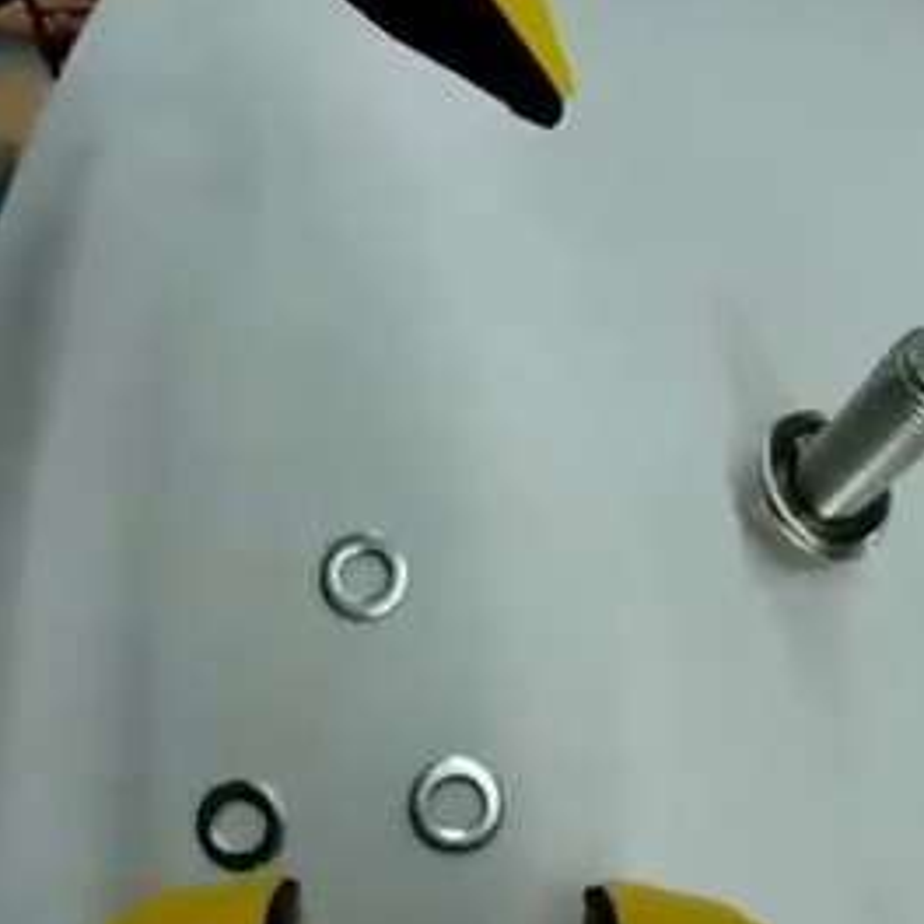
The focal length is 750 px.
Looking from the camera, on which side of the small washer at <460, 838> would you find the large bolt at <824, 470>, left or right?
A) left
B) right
B) right

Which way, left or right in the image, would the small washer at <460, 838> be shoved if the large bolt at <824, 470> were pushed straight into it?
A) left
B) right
A) left

